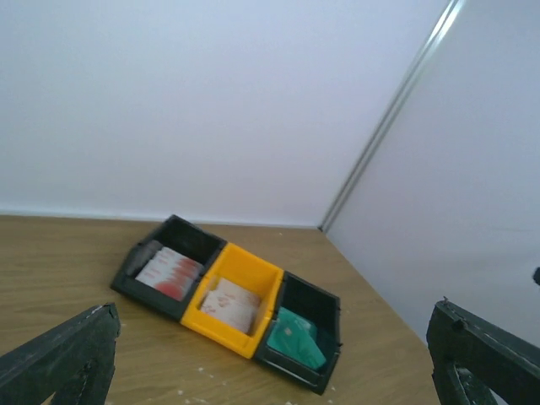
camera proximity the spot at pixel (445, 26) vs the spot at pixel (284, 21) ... the spot at pixel (284, 21)
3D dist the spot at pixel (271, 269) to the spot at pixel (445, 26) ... 74.4 cm
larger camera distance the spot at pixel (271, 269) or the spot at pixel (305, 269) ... the spot at pixel (305, 269)
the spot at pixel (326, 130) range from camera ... 86.3 cm
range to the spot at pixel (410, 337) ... 75.1 cm
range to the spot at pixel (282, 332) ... 57.3 cm
